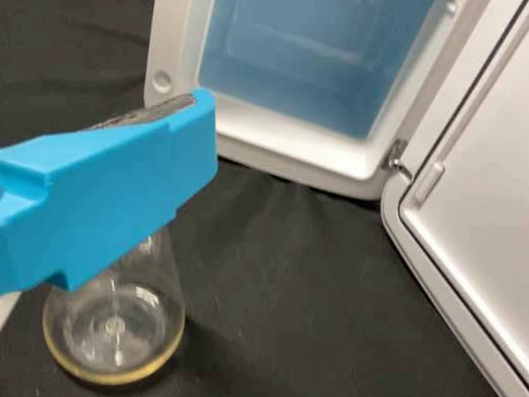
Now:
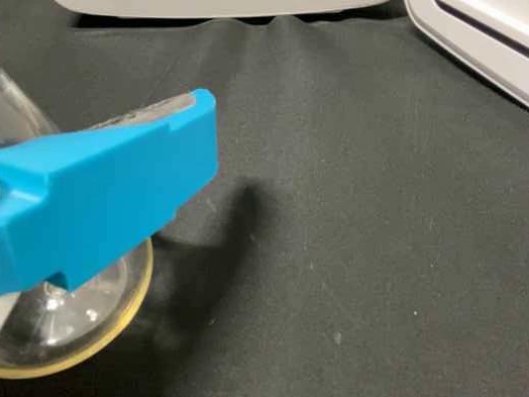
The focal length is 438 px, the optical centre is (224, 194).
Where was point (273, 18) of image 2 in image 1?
[291, 182]
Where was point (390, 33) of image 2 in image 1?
[366, 222]
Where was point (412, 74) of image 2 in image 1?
[371, 255]
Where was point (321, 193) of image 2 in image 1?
[291, 315]
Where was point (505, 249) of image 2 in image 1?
[391, 390]
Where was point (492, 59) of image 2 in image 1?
[422, 266]
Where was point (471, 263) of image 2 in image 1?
[368, 392]
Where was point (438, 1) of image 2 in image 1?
[400, 215]
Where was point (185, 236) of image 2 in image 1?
[198, 314]
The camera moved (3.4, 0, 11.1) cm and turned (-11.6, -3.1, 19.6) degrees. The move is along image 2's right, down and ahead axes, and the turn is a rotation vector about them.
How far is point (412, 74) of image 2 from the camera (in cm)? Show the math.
In image 1: (371, 255)
Lens distortion: small
Corrected for the turn = (371, 255) rotated by (11.6, 3.1, -19.6) degrees = (395, 110)
Disparity in y = 110 - 74 = 36 px
Pixels from centre = 110 - 194 = -84 px
Depth = (focal length * move down - pixels from centre * move ahead) / disparity = (438 * 0 - (-84) * 11.1) / 36 = (0 - (-932.4)) / 36 = 932.4 / 36 = 25.9 cm
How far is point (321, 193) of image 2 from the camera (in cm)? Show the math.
In image 1: (291, 315)
Lens distortion: small
Corrected for the turn = (291, 315) rotated by (11.6, 3.1, -19.6) degrees = (334, 193)
Disparity in x = 334 - 321 = 13 px
Pixels from centre = 334 - 224 = 110 px
Depth = (focal length * move right - pixels from centre * move ahead) / disparity = (438 * 3.4 - 110 * 11.1) / 13 = (1489.2 - 1221) / 13 = 268.2 / 13 = 20.6 cm
